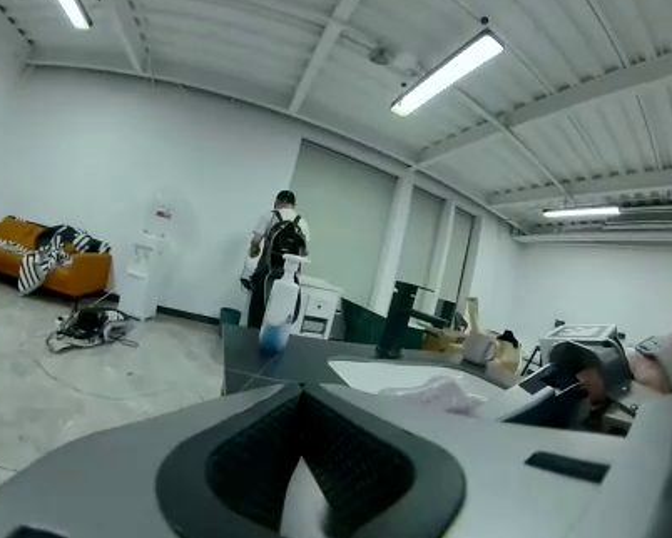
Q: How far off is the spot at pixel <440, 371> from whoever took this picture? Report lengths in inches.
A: 23.5 in
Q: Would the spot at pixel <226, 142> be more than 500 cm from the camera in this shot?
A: no
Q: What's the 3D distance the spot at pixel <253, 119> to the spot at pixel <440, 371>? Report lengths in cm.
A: 325.8 cm
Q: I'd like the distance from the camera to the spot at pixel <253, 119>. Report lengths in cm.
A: 272.1 cm
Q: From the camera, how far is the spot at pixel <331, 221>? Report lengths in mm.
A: 3362 mm
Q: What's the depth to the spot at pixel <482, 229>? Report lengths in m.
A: 4.302 m
